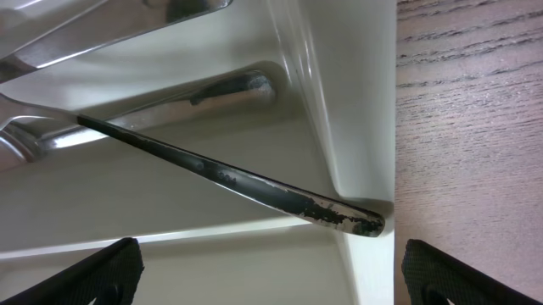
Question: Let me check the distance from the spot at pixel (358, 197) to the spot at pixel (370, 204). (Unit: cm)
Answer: 0.5 cm

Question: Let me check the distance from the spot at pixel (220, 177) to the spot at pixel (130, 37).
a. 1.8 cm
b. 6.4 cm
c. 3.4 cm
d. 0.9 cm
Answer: b

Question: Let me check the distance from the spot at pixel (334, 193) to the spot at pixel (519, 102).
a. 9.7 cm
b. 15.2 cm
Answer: a

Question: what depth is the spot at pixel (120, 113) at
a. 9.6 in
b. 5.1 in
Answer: b

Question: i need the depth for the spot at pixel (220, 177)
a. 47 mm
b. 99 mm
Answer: b

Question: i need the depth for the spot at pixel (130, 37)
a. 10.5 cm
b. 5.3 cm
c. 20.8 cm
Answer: a

